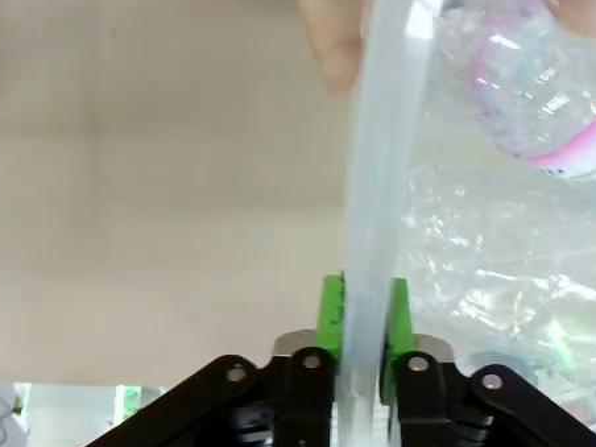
Q1. Which is the more distant of pixel 208,9 and pixel 27,412?
A1. Pixel 27,412.

Q2. Between pixel 263,44 and pixel 57,285, which is at greater depth?
A2. Pixel 57,285.

Q3. Estimate the camera's range to pixel 4,1. Roughly is fine.
A3. About 25 cm.

